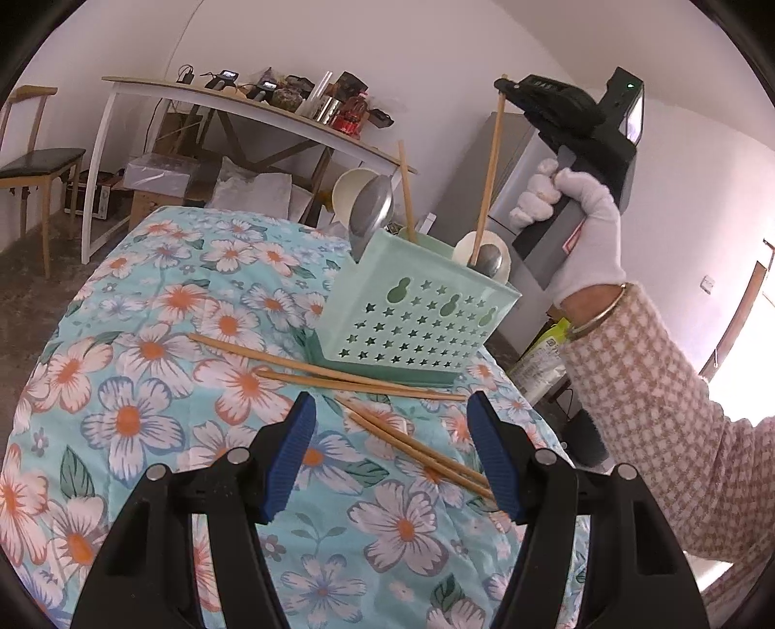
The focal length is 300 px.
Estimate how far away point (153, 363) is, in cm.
14.7
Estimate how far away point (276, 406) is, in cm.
18.8
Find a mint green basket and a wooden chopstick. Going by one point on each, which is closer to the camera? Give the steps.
Mint green basket: at (407, 315), depth ~ 24.8 cm
Wooden chopstick: at (208, 341), depth ~ 19.0 cm
Compare the depths: 19.0 < 24.8
Answer: wooden chopstick
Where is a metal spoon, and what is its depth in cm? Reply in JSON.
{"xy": [372, 208], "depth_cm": 21.0}
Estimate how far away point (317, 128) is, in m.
0.72
